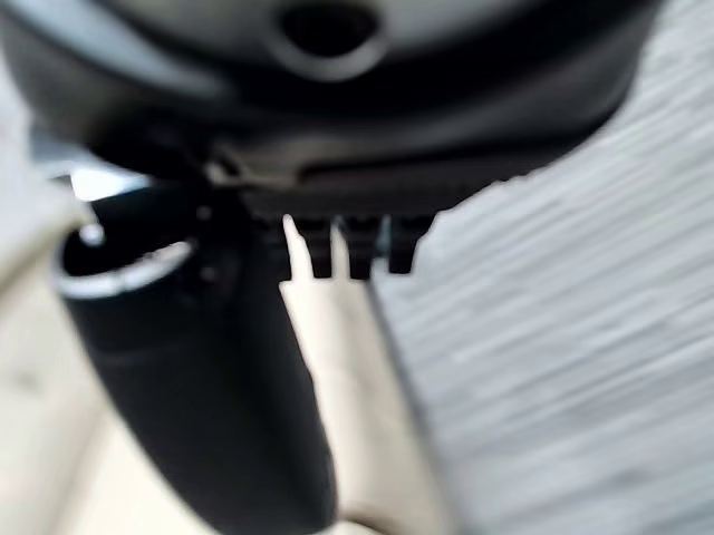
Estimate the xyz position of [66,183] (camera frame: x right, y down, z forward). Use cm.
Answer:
(-5.8, -1.9, 6.8)

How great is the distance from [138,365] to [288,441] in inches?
1.61

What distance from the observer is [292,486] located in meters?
0.092

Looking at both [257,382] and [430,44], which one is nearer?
[430,44]

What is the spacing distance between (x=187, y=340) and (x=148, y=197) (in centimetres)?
2.7

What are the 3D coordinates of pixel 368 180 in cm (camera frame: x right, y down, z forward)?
(0.2, -1.9, 6.5)

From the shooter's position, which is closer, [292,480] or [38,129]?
[38,129]

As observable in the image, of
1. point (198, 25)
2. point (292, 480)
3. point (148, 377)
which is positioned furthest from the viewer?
point (292, 480)

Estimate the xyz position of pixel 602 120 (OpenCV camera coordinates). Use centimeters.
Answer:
(4.4, -2.8, 6.0)

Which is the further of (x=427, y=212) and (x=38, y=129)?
(x=427, y=212)

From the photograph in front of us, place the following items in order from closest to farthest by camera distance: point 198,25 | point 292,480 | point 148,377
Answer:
point 198,25
point 148,377
point 292,480

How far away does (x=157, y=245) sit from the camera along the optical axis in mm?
63

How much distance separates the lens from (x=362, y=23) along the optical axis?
4.3 centimetres

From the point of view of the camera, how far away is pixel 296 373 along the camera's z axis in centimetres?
8.4

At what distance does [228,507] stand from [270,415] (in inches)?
1.29

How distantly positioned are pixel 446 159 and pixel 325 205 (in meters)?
0.028

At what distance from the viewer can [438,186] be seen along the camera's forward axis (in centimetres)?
6.8

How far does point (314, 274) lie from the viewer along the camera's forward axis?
0.142 meters

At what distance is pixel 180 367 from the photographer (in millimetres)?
63

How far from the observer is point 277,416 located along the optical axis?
80 millimetres

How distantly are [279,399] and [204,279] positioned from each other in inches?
1.36

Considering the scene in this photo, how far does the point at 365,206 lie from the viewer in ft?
0.252
